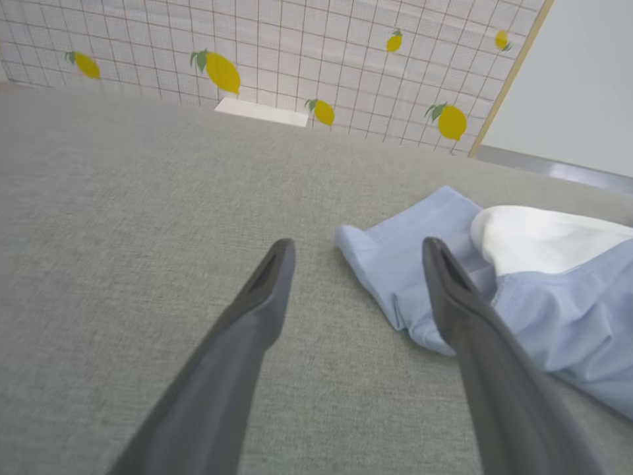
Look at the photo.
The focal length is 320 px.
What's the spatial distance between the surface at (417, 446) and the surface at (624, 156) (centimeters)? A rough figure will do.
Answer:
~139 cm
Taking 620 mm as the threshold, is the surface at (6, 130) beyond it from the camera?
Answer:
No
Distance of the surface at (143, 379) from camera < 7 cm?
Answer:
No
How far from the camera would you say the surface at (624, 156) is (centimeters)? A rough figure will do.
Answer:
~100 cm
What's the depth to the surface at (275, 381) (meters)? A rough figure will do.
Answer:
~0.16 m
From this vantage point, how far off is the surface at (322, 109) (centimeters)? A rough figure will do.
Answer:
~83 cm
